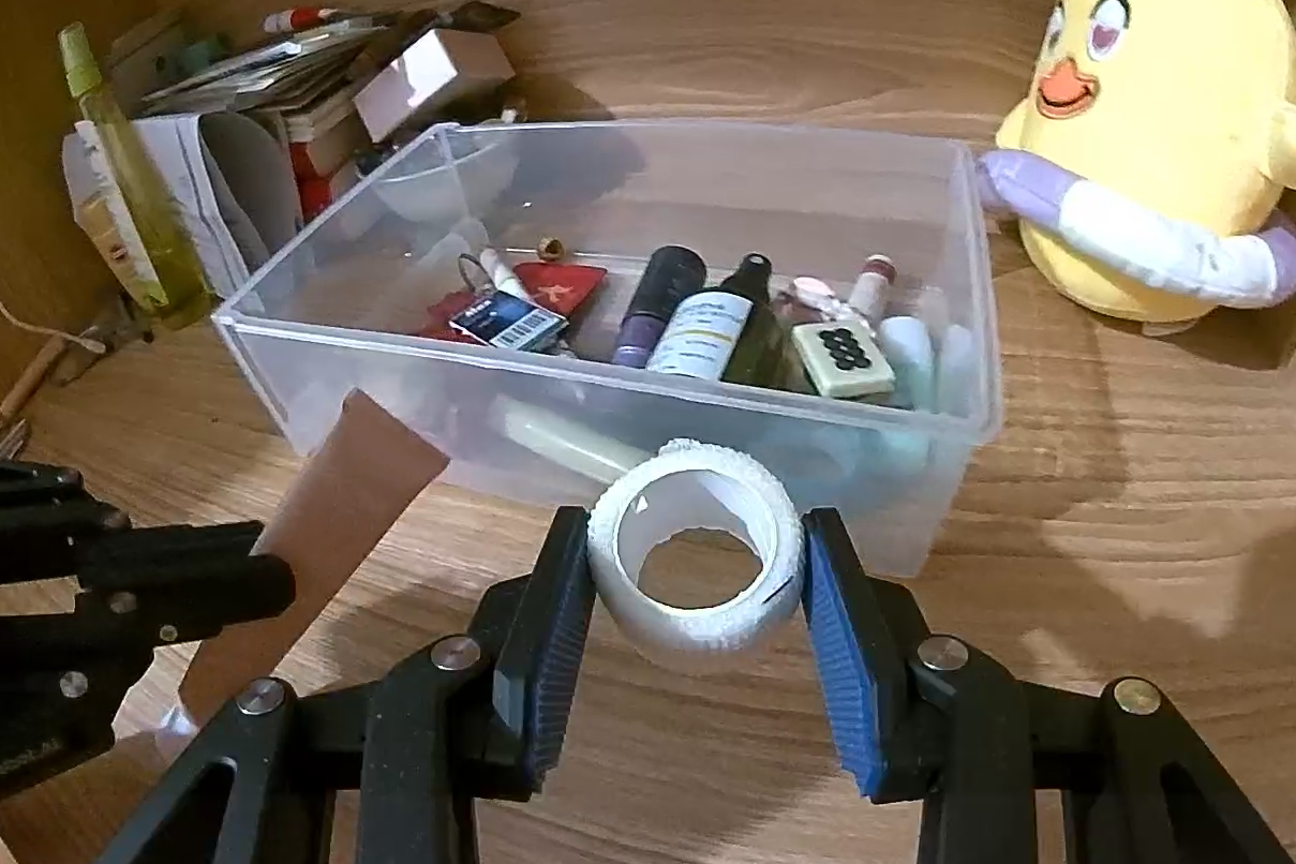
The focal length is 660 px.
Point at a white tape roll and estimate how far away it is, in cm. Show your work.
Location: (694, 483)
Edge pixels: (611, 614), (785, 491)
Apparent span = √((785 - 611)² + (614 - 491)²) = 213 px
Physical span ≈ 3.7 cm
Distance from the camera = focal length × physical span / apparent span = 660 × 3.7 / 213 = 11.5 cm
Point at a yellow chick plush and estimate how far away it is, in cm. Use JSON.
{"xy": [1164, 120], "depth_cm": 18.1}
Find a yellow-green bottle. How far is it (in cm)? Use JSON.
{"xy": [164, 280], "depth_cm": 32.9}
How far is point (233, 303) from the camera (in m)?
0.204
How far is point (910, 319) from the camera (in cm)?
25.2
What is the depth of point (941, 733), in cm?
6.6
